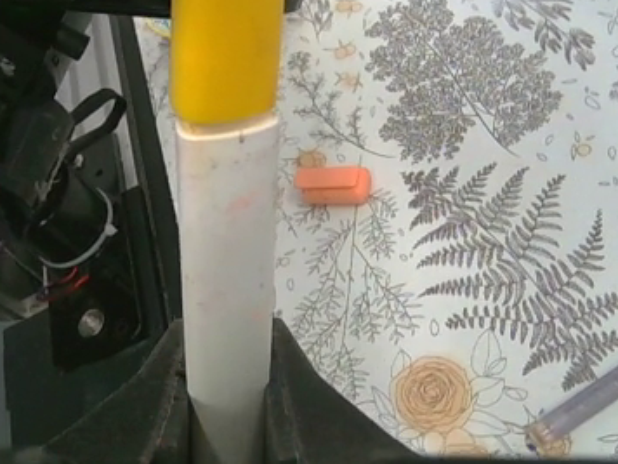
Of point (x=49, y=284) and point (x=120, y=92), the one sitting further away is point (x=120, y=92).
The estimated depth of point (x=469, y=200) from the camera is 39.8 cm.
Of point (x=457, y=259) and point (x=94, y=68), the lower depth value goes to point (x=457, y=259).
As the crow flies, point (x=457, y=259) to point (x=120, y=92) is 32.5 cm.
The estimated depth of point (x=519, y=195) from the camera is 38.9 cm.
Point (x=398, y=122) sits 44.3 cm from the camera.
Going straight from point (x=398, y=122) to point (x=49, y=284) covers 26.3 cm.
